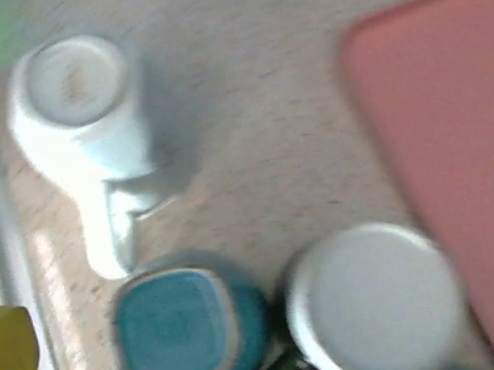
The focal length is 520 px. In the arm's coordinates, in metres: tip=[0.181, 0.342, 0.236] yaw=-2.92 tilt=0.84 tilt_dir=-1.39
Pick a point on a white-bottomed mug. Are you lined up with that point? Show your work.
White-bottomed mug: pixel (375, 307)
Spot straight below the gripper: (270, 340)
Offset right in the image: about 0.042 m
Offset up in the image: about 0.013 m
Image right, in the arm's axes = (cos(yaw), sin(yaw)) = (cos(-2.92), sin(-2.92)) = (-0.976, -0.220)
Image up, in the arm's axes = (-sin(yaw), cos(yaw)) = (0.220, -0.976)
Move = offset right * image right + offset up * image up = 0.042 * (-0.976, -0.220) + 0.013 * (0.220, -0.976) = (-0.038, -0.022) m
New position = tip + move = (0.181, 0.342) + (-0.038, -0.022) = (0.143, 0.320) m
Length of the move = sqrt((-0.038)^2 + (-0.022)^2) = 0.044 m
Lined up (within 0.02 m)? 0.044 >= 0.02, so no
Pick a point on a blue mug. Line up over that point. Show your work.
Blue mug: pixel (174, 331)
Spot straight below the gripper: (270, 340)
Offset right in the image: about -0.039 m
Offset up in the image: about 0.004 m
Image right, in the arm's axes = (cos(yaw), sin(yaw)) = (cos(-2.92), sin(-2.92)) = (-0.976, -0.220)
Image up, in the arm's axes = (-sin(yaw), cos(yaw)) = (0.220, -0.976)
Move = offset right * image right + offset up * image up = -0.039 * (-0.976, -0.220) + 0.004 * (0.220, -0.976) = (0.039, 0.005) m
New position = tip + move = (0.181, 0.342) + (0.039, 0.005) = (0.220, 0.347) m
Length of the move = sqrt(0.039^2 + 0.005^2) = 0.039 m
Lined up already (within 0.02 m)? 0.039 >= 0.02, so no
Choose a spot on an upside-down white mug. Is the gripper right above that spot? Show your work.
Upside-down white mug: pixel (76, 104)
Spot straight below the gripper: (270, 340)
Offset right in the image: about -0.088 m
Offset up in the image: about 0.098 m
Image right, in the arm's axes = (cos(yaw), sin(yaw)) = (cos(-2.92), sin(-2.92)) = (-0.976, -0.220)
Image up, in the arm's axes = (-sin(yaw), cos(yaw)) = (0.220, -0.976)
Move = offset right * image right + offset up * image up = -0.088 * (-0.976, -0.220) + 0.098 * (0.220, -0.976) = (0.107, -0.076) m
New position = tip + move = (0.181, 0.342) + (0.107, -0.076) = (0.288, 0.266) m
Length of the move = sqrt(0.107^2 + (-0.076)^2) = 0.131 m
Lined up (within 0.02 m)? 0.131 >= 0.02, so no
